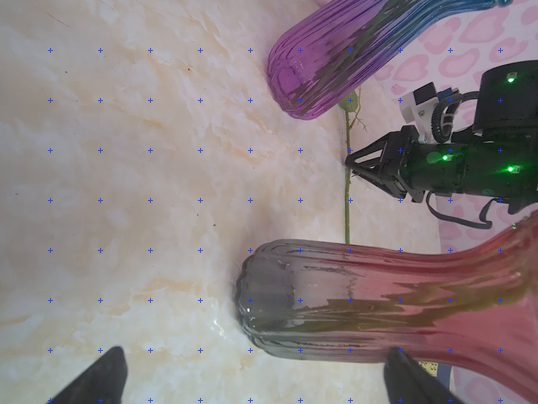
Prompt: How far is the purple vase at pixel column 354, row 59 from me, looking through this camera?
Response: 0.29 m

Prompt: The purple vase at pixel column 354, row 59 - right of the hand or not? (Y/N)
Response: Y

